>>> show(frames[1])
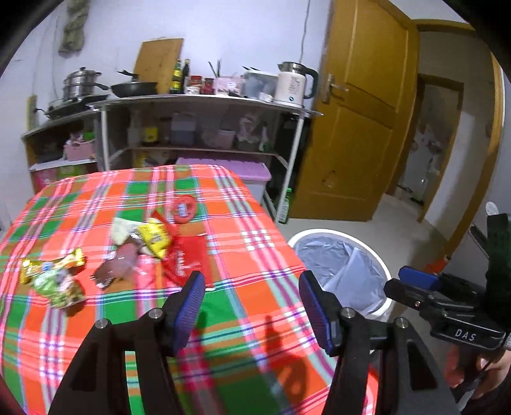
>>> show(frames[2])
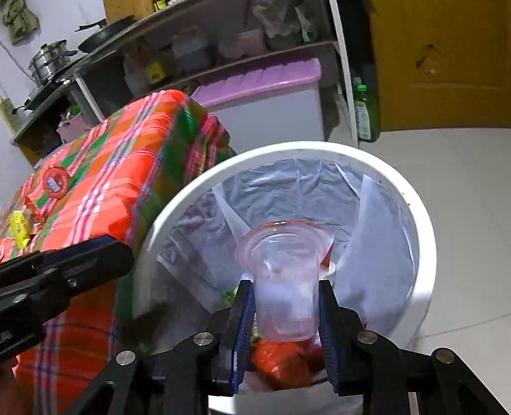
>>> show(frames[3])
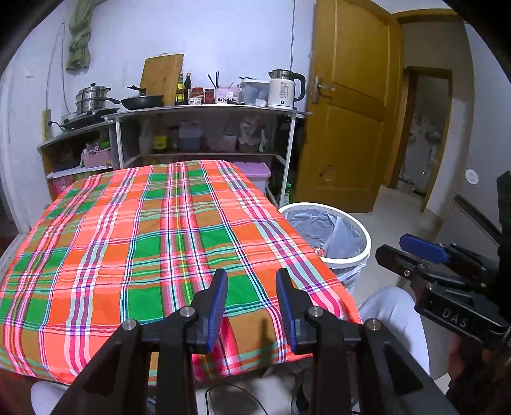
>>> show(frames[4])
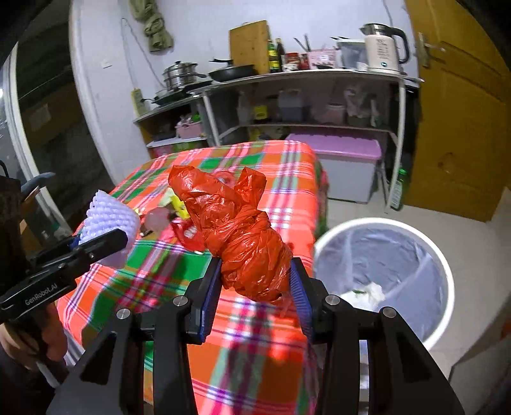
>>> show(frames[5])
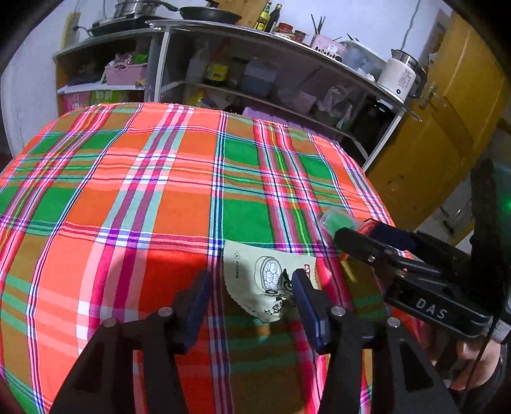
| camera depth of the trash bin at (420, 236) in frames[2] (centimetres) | 14.6 |
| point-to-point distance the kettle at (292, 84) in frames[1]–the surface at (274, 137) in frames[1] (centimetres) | 52.5 |
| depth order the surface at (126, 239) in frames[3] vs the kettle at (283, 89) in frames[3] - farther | kettle at (283, 89) in frames[3] |
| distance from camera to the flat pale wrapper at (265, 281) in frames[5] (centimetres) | 11.7 |
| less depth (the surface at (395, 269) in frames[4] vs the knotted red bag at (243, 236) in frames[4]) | knotted red bag at (243, 236) in frames[4] |
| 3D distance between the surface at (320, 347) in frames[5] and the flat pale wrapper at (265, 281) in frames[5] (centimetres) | 6.0 |
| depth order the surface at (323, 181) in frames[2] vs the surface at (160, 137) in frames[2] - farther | surface at (160, 137) in frames[2] |
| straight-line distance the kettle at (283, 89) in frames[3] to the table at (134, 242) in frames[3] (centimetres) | 101.4 |
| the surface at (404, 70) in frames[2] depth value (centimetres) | 76.8 |
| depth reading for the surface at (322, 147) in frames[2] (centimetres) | 24.9 |
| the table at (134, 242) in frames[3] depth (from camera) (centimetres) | 26.8 |
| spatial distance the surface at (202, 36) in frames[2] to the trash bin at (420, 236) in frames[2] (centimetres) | 117.9 |
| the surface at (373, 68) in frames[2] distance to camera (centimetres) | 82.4 |
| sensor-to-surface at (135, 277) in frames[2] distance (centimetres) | 19.8 |
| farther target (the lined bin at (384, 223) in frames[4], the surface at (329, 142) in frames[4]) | surface at (329, 142) in frames[4] |
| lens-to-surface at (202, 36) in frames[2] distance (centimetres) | 95.9 |
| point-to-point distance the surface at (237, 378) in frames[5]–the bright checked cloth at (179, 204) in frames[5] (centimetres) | 13.3 |
